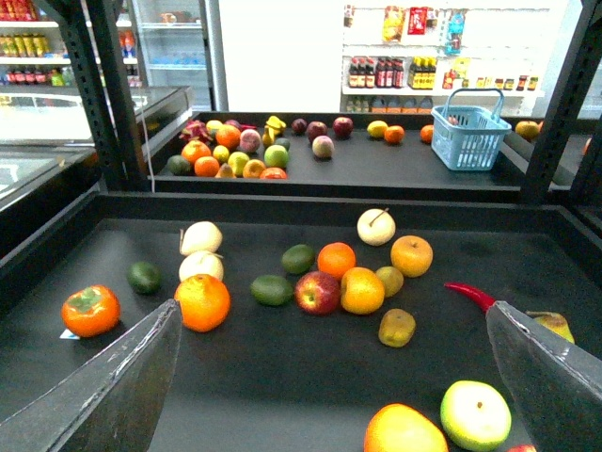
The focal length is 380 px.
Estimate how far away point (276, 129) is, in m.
1.814
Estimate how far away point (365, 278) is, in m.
0.691
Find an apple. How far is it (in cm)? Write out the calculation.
Pixel: (318, 293)
Edge pixels: (294, 293), (340, 293)
Size in pixels = 340 - 294 = 46 px
Actual size ≈ 8.3 cm
Distance from the camera = focal length · actual size / size in pixels = 380 · 8.3 / 46 = 68.6 cm
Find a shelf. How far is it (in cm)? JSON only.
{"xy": [281, 378], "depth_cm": 58.4}
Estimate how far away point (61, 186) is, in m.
0.902
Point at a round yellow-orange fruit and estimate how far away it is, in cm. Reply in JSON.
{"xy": [362, 291], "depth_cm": 67.6}
